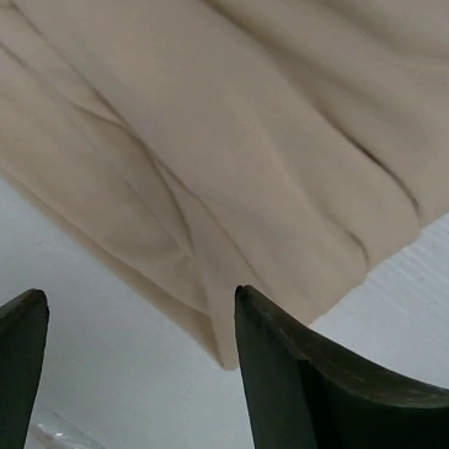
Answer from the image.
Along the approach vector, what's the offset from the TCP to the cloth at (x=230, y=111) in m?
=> approximately 0.089 m
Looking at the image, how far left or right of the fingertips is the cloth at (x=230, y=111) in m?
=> 0.036 m right
